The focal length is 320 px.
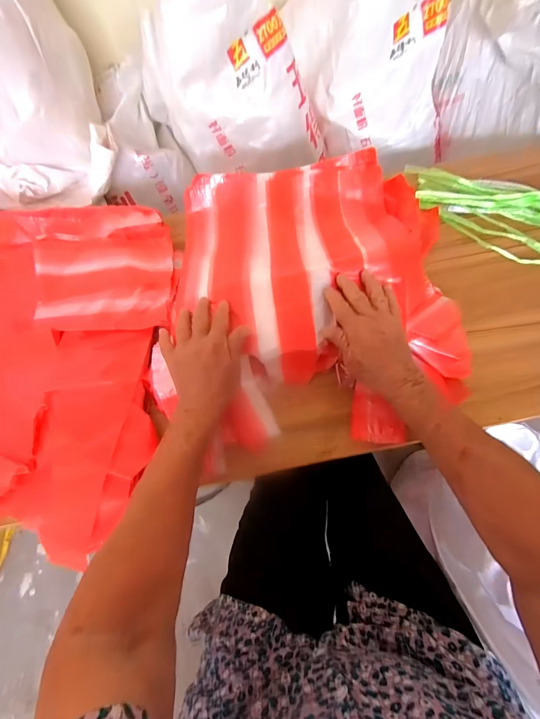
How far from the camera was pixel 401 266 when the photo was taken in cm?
42.2

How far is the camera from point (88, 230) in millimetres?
509

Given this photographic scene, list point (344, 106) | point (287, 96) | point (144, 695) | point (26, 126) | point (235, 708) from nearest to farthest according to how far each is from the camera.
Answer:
point (144, 695) < point (235, 708) < point (26, 126) < point (287, 96) < point (344, 106)

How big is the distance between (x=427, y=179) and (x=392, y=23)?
0.958 feet

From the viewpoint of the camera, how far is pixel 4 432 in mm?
388

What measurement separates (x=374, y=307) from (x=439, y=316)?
4.65 inches

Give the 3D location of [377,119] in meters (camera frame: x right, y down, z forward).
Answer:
(0.234, -0.525, 0.691)

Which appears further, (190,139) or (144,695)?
(190,139)

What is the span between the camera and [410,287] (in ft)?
1.37

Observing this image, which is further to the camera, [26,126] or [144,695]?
[26,126]

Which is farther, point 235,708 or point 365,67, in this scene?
point 365,67

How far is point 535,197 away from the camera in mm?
524

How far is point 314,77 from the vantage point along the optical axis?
0.67 metres

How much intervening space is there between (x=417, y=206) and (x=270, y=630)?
2.223 ft

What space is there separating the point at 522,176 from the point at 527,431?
2.030ft

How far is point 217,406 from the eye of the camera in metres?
0.35

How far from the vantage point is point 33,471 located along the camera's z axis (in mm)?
377

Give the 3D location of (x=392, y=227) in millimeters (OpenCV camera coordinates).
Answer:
(179, -194, 462)

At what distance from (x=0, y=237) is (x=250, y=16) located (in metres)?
0.54

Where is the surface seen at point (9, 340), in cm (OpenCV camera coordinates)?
(-36.0, -2.7, 43.6)

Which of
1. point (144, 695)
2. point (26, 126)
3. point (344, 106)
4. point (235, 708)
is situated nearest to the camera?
point (144, 695)

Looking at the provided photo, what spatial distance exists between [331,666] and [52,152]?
33.62 inches

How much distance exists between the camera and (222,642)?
15.22 inches
